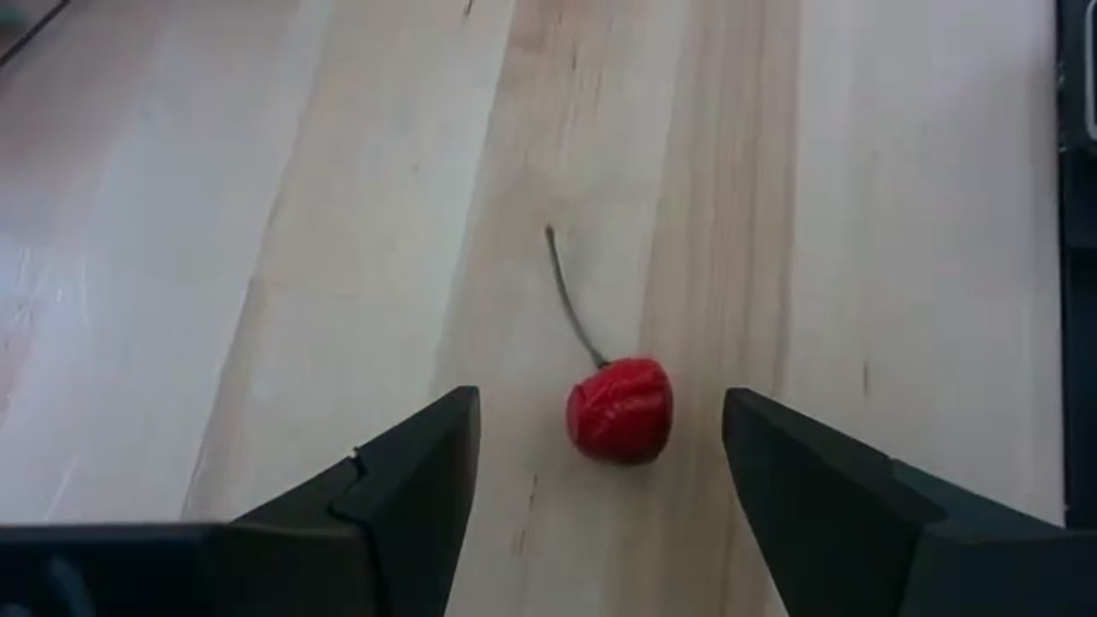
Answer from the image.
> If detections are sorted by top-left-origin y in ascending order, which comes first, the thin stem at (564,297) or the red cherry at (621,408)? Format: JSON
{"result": "the thin stem"}
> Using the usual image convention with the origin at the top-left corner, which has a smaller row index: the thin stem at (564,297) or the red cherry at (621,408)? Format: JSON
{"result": "the thin stem"}
